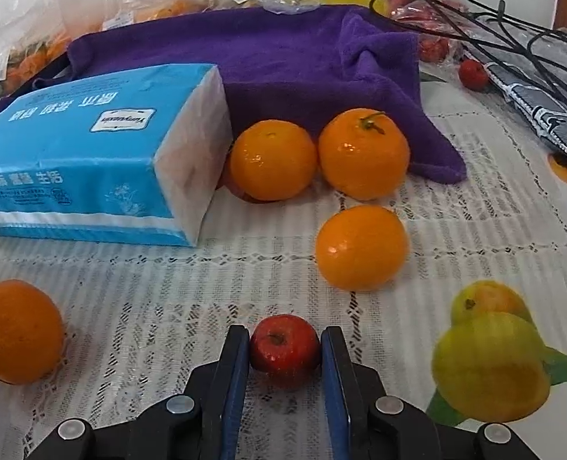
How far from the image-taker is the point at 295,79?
10.25 inches

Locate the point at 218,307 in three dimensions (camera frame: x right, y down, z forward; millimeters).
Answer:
(-26, 31, 139)

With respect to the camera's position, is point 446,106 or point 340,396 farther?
point 446,106

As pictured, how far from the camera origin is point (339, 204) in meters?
0.174

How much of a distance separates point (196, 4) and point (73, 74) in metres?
0.164

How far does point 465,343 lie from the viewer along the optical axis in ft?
0.393

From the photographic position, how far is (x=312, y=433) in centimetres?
10.2

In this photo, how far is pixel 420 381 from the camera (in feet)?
0.369

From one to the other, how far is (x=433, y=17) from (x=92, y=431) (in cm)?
39.2

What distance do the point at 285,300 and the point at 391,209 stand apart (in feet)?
0.234

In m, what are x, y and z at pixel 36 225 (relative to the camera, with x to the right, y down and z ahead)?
(-0.132, -0.004, 0.159)

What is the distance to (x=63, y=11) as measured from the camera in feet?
1.014

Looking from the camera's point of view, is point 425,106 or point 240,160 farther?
point 425,106

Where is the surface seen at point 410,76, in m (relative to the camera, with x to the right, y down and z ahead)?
(0.088, -0.107, 0.222)

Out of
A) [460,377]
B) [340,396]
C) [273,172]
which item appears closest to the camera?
[340,396]

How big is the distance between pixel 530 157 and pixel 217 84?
0.197 meters

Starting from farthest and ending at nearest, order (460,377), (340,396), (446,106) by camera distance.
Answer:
(446,106) > (460,377) > (340,396)

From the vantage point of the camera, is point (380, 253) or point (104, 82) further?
point (104, 82)

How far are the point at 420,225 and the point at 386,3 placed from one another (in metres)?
0.293

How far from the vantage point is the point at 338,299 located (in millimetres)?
139

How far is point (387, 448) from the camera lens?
0.209 feet

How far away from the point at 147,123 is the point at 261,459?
0.128 m

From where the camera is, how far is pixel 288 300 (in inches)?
5.50
